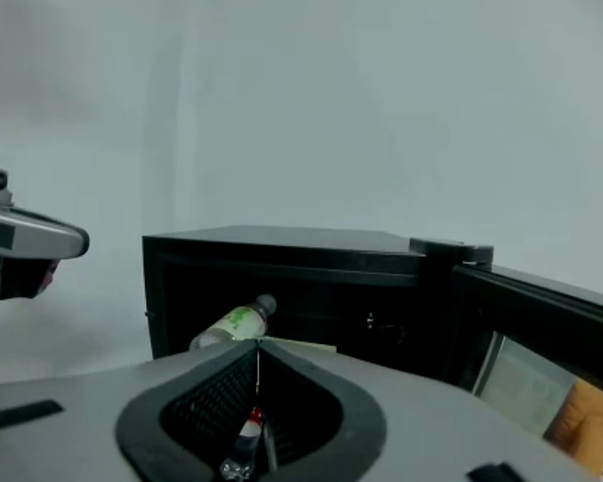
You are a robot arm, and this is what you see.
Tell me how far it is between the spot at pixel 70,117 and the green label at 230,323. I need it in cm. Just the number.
60.5

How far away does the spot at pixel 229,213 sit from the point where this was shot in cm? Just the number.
58.2

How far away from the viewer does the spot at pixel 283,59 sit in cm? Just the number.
51.1

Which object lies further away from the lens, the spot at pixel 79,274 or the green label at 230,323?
spot at pixel 79,274

